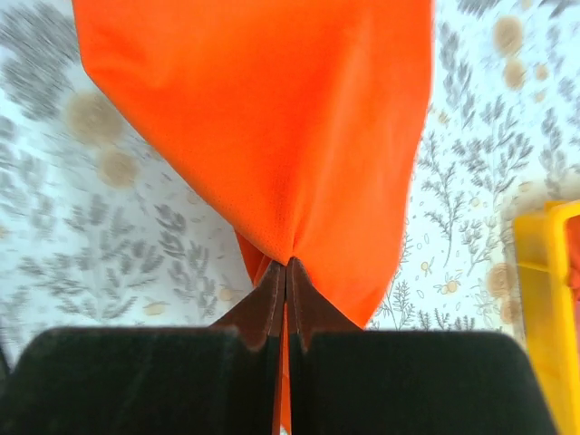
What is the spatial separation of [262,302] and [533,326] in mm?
421

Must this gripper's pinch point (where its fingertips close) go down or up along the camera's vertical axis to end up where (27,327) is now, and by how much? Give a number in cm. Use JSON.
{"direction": "down", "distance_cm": 6.5}

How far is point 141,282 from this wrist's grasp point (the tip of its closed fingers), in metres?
0.20

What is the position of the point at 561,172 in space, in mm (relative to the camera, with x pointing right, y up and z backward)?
(312, 56, -405)

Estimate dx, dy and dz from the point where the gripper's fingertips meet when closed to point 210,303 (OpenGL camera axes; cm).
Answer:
(-6.9, -5.3, -16.4)

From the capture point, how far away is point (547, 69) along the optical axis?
0.39 meters

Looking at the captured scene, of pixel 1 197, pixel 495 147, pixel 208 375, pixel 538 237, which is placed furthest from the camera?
pixel 495 147

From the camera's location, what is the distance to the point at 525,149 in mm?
389

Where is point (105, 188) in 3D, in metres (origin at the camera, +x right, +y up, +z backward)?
(-0.148, 0.027, -0.284)

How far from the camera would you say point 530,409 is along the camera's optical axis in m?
0.03

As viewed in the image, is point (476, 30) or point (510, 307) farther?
point (510, 307)

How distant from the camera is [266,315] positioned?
8.6cm

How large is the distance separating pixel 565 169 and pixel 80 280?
20.21 inches

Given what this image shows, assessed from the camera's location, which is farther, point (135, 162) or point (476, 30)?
point (476, 30)

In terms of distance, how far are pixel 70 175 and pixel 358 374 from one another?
30.8 centimetres

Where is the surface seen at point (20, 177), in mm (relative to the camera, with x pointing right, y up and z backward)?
(-206, 34, -268)

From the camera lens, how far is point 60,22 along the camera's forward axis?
10.49 inches

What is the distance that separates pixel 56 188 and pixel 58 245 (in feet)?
0.15

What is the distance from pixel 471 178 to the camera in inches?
14.73

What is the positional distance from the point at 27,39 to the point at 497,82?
1.411ft

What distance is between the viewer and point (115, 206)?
0.29 m

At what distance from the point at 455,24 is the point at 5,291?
46.9 centimetres

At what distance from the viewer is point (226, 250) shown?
12.33 inches

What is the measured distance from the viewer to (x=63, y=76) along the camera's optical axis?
270 mm

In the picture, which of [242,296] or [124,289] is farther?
[242,296]

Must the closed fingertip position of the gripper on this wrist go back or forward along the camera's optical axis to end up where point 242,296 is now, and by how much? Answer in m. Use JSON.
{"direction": "forward", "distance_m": 0.171}

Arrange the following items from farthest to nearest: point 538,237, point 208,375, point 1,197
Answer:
point 538,237 → point 1,197 → point 208,375
